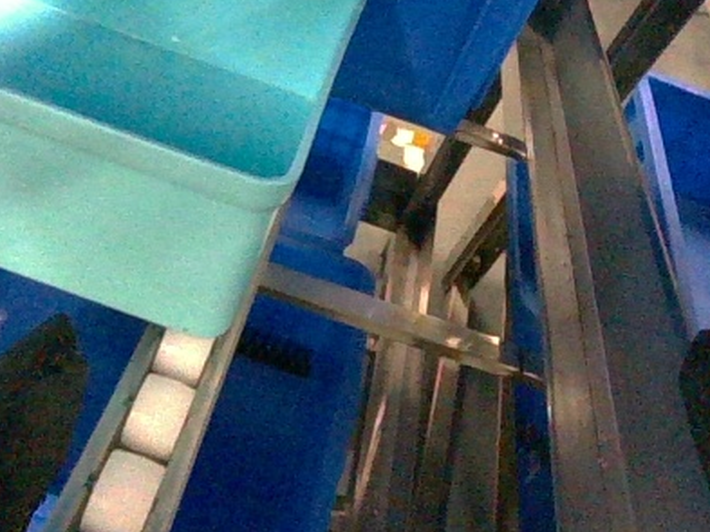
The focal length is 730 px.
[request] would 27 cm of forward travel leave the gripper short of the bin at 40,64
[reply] Yep.
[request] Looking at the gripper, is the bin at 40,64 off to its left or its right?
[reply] left
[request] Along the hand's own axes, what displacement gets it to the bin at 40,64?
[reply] 18.7 cm to the left, 9.4 cm down and 34.6 cm forward.
